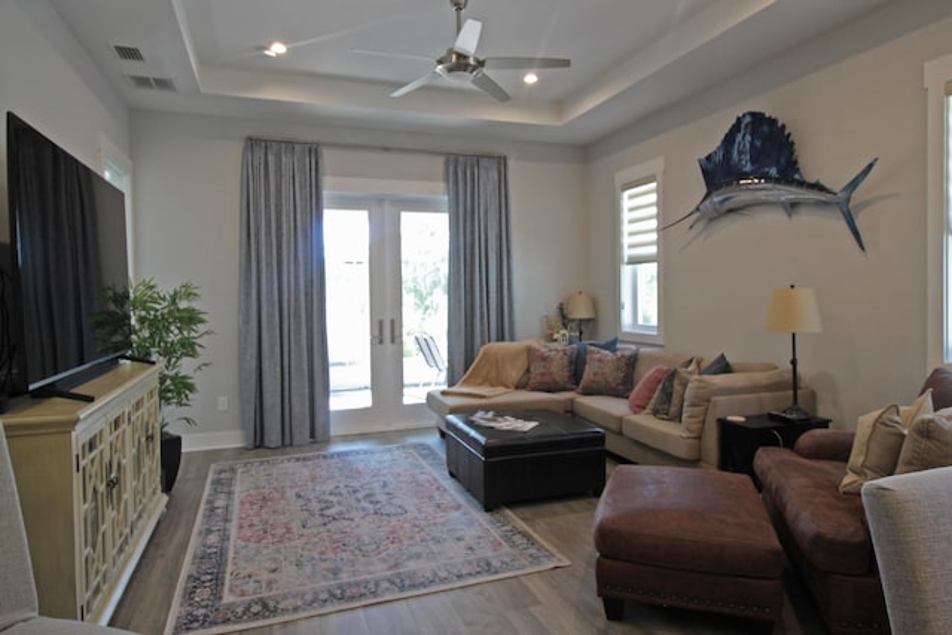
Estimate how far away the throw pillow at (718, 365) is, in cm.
415.4
